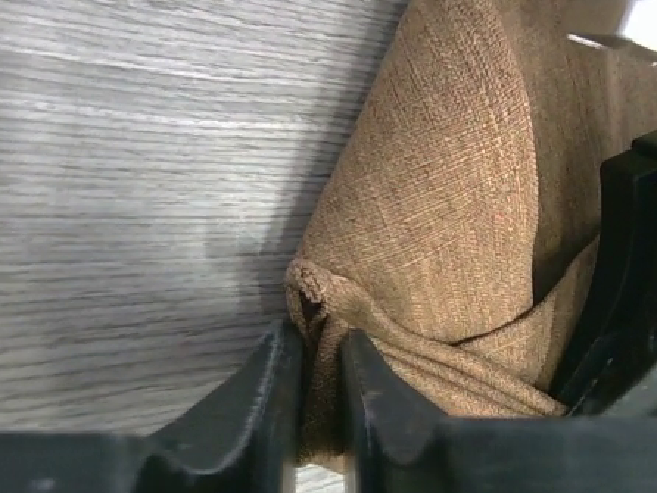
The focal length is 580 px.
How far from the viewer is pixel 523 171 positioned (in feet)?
0.506

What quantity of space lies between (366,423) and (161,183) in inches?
3.02

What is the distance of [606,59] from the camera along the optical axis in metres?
0.186

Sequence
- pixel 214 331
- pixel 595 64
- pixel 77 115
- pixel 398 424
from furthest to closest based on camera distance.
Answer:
pixel 595 64 > pixel 214 331 > pixel 77 115 > pixel 398 424

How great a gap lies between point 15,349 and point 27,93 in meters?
0.052

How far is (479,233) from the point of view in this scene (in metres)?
0.155

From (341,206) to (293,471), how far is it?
62 mm

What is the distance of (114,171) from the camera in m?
0.126

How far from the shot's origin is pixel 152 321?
0.134m

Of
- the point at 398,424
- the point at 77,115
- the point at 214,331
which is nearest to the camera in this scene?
the point at 398,424

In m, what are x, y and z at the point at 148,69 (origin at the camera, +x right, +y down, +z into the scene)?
(-0.039, -0.039, 0.128)

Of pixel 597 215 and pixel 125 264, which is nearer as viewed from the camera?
pixel 125 264

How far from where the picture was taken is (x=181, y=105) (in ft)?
0.436

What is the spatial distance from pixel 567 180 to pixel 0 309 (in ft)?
0.558

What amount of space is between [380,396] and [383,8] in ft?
0.362

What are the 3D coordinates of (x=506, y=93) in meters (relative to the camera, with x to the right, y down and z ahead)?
(0.044, -0.038, 0.146)

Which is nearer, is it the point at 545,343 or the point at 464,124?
the point at 464,124

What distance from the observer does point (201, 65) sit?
0.134m

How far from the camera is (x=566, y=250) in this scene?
0.200m

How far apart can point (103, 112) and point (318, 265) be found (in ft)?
0.193

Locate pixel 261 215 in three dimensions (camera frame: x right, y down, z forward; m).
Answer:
(-0.017, -0.008, 0.146)

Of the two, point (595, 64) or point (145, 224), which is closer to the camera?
point (145, 224)

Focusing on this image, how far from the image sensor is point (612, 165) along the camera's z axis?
0.596 ft
